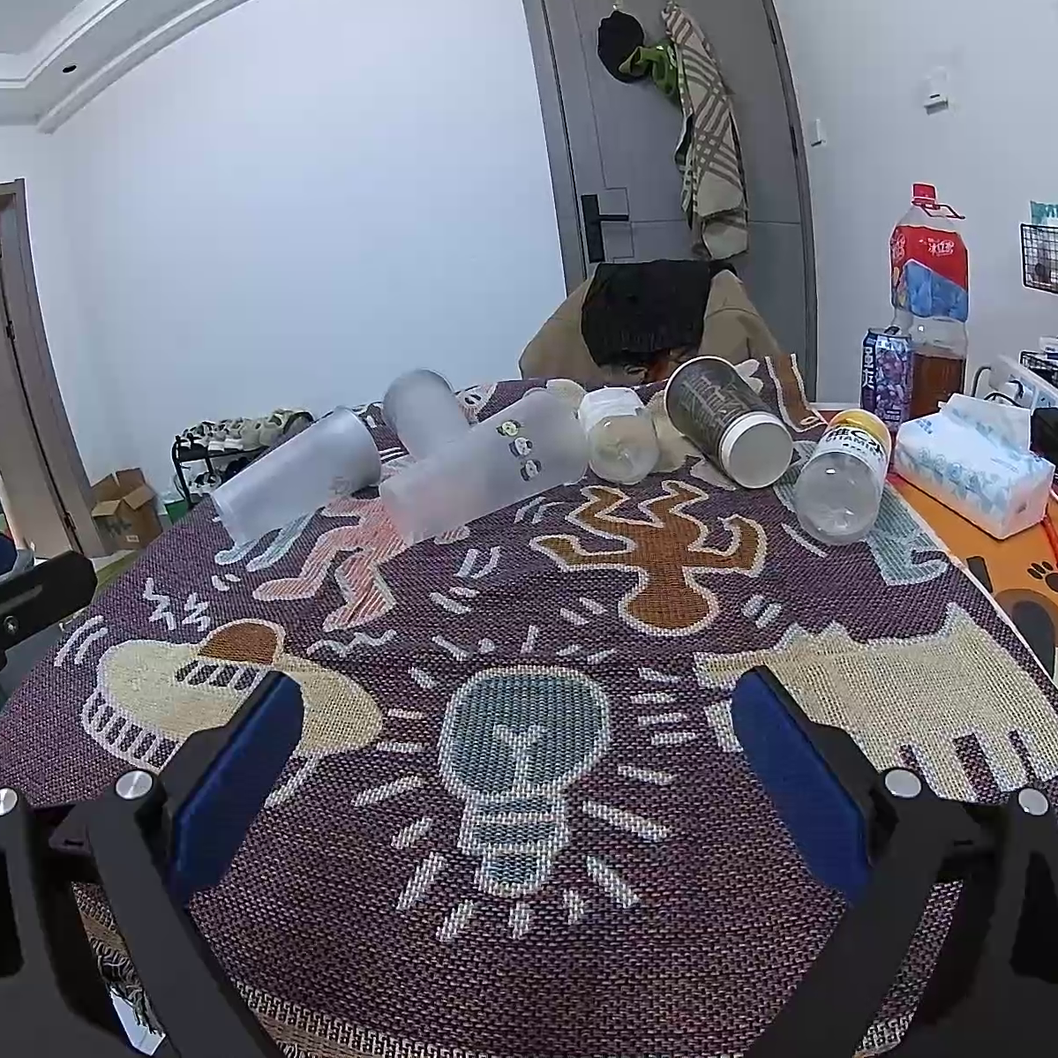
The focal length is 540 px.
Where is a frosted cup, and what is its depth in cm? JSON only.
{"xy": [526, 450], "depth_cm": 41.1}
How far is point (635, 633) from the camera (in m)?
0.286
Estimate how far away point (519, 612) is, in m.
0.320
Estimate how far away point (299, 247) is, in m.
1.737
